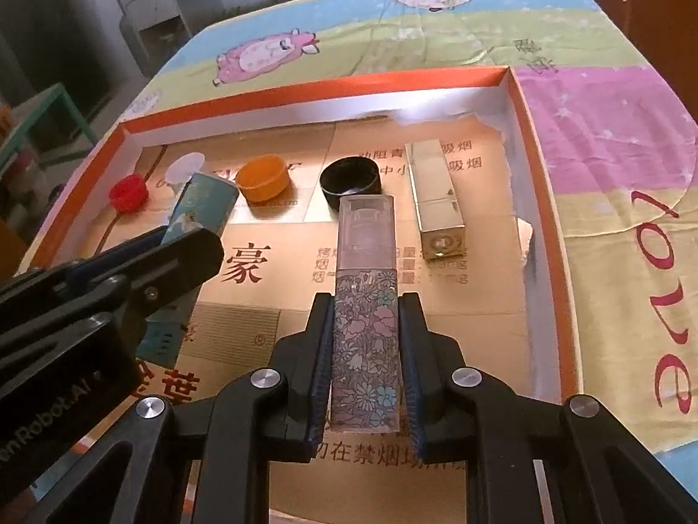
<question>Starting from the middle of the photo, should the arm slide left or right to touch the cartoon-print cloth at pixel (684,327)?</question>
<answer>right</answer>
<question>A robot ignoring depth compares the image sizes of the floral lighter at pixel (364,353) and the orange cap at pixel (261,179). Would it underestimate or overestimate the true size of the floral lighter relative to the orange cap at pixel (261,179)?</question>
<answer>overestimate</answer>
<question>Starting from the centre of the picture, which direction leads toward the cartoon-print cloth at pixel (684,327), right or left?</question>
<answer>right</answer>
